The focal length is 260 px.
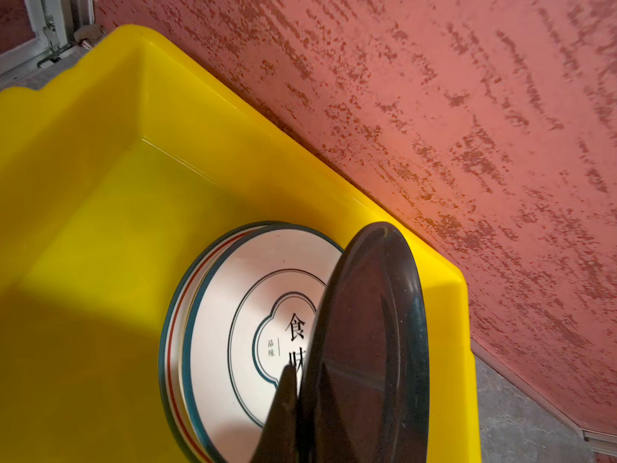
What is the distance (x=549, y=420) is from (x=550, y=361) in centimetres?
17.4

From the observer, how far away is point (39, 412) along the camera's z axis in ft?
0.493

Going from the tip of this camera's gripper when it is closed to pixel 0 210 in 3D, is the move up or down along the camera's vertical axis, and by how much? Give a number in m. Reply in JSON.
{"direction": "up", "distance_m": 0.059}

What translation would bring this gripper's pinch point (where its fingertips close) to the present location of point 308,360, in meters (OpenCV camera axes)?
(0.002, -0.013, -0.014)

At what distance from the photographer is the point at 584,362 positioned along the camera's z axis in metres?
0.409

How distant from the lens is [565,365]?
1.436ft

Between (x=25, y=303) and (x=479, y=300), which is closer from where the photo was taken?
(x=25, y=303)

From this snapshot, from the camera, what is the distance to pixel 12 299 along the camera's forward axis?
15.7 cm

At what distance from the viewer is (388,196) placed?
0.966ft

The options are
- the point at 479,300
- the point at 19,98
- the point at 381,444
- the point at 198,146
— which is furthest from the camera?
the point at 479,300

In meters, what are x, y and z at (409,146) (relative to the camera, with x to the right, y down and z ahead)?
(0.092, -0.073, 0.239)

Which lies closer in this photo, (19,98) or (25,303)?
(19,98)

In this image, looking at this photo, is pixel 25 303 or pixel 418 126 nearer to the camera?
pixel 25 303

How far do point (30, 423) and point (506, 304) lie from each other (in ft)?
1.595

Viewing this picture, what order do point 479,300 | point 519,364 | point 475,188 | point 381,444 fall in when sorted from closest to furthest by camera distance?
point 381,444 < point 475,188 < point 479,300 < point 519,364

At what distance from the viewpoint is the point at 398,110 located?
0.219 meters

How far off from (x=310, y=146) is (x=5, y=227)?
231mm

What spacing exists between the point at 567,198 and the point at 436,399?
204mm

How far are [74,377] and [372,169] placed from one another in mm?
284

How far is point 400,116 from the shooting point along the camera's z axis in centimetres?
22.2

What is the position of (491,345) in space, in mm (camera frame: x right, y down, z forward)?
(332, 193, 480)

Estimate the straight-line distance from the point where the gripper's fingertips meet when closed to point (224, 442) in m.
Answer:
0.111

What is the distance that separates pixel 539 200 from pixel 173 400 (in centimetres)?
32.5

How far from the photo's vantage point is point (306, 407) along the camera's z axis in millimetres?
74

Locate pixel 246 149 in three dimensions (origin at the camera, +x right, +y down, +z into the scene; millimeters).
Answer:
(-50, -61, 207)

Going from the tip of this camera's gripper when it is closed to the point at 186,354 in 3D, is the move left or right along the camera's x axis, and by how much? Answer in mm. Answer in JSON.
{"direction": "left", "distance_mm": 74}

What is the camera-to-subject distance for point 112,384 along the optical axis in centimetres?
17.3
